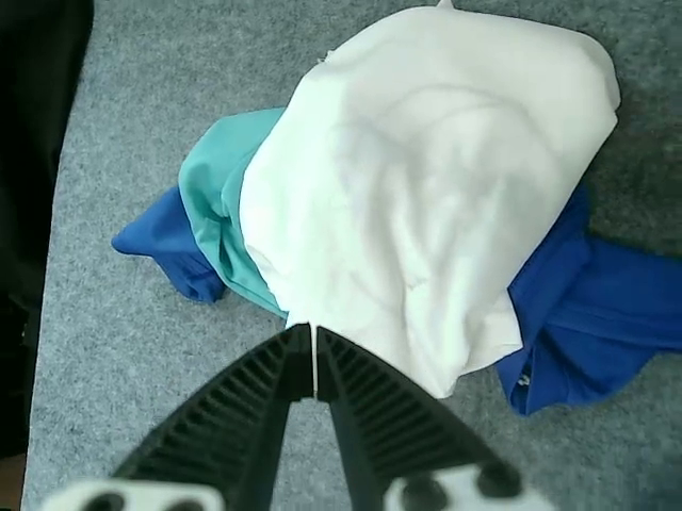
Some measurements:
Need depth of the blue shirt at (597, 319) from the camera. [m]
0.251 meters.
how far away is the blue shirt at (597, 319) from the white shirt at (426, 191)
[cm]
11.1 centimeters.
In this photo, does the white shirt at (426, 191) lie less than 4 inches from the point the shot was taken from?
No.
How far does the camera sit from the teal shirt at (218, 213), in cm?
31.2 centimeters.
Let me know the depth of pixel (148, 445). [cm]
8.8 centimeters.
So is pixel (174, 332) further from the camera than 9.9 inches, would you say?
Yes.
